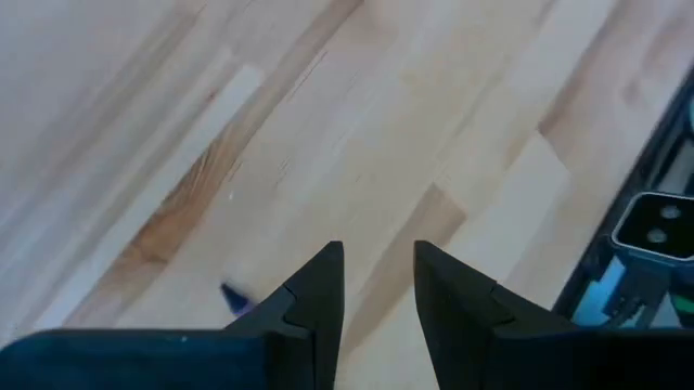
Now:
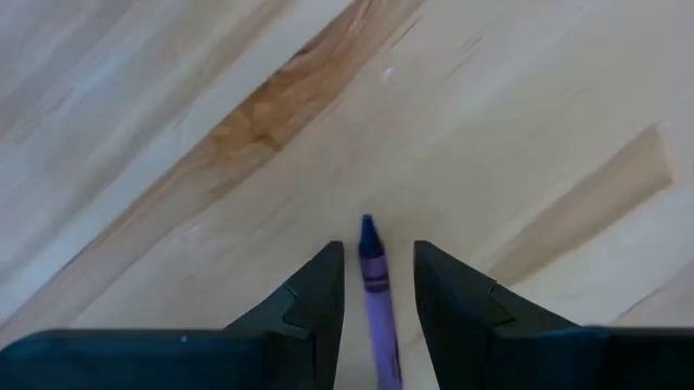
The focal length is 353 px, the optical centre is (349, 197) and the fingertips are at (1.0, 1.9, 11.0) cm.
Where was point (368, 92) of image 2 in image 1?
[221, 212]
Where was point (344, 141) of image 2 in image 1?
[212, 247]
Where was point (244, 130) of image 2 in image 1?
[137, 257]
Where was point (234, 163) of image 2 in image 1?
[132, 282]
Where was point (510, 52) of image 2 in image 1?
[312, 165]
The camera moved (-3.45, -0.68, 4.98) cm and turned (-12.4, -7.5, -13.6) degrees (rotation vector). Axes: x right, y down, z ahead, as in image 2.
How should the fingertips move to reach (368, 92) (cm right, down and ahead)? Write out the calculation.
In image 1: (221, 212)
Lens distortion: small
Without the rotation = (221, 212) rotated by (12.4, 7.5, 13.6) degrees = (278, 112)
Parallax in x = 278 - 368 = -90 px
Pixels from centre = 278 - 349 = -71 px
Depth = (focal length × move right - pixels from centre × move ahead) / parallax = (353 × (-3.45) - (-71) × 4.98) / (-90) = (-1217.85 - (-353.58)) / (-90) = -864.27 / (-90) = 9.6 cm
Right of the camera = (x - centre x) × depth / focal length = (368 - 349) × 9.6 / 353 = 0.5 cm
Down from the camera = (y - centre y) × depth / focal length = (92 - 197) × 9.6 / 353 = -2.9 cm
From the fingertips = (right, down, depth) - fingertips = (0.5, -2.9, 9.6) - (1.0, 1.9, 11.0) = (-0.5, -4.8, -1.4) cm
Is that point where the fingertips would close? no
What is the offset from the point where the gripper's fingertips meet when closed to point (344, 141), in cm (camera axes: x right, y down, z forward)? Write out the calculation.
In image 1: (212, 247)
Lens distortion: small
Without the rotation = (212, 247) rotated by (12.4, 7.5, 13.6) degrees = (264, 143)
Parallax in x = 264 - 344 = -80 px
Pixels from centre = 264 - 349 = -85 px
Depth = (focal length × move right - pixels from centre × move ahead) / parallax = (353 × (-3.45) - (-85) × 4.98) / (-80) = (-1217.85 - (-423.3)) / (-80) = -794.55 / (-80) = 9.9 cm
Right of the camera = (x - centre x) × depth / focal length = (344 - 349) × 9.9 / 353 = -0.1 cm
Down from the camera = (y - centre y) × depth / focal length = (141 - 197) × 9.9 / 353 = -1.6 cm
From the fingertips = (right, down, depth) - fingertips = (-0.1, -1.6, 9.9) - (1.0, 1.9, 11.0) = (-1.1, -3.5, -1.1) cm
Is that point where the fingertips would close? no
